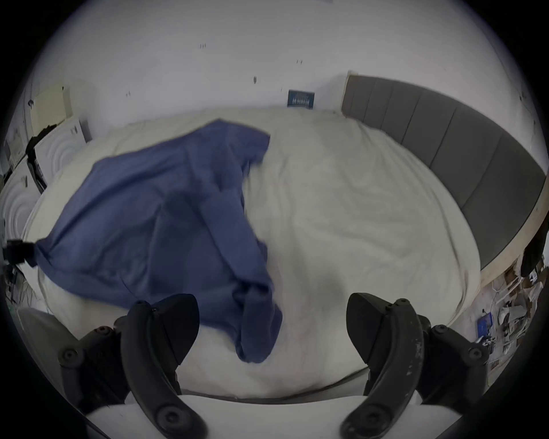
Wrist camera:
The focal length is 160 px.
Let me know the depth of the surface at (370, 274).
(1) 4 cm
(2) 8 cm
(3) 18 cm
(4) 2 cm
3
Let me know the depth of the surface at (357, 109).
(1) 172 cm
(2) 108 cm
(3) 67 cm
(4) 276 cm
3
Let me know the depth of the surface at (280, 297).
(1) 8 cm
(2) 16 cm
2
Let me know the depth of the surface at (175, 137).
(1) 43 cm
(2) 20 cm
1
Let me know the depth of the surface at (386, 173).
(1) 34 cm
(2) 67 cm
1
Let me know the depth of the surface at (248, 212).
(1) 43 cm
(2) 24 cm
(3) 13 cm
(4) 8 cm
2
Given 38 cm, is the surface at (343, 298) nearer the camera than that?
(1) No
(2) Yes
2
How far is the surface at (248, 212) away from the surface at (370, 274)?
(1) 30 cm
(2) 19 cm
2
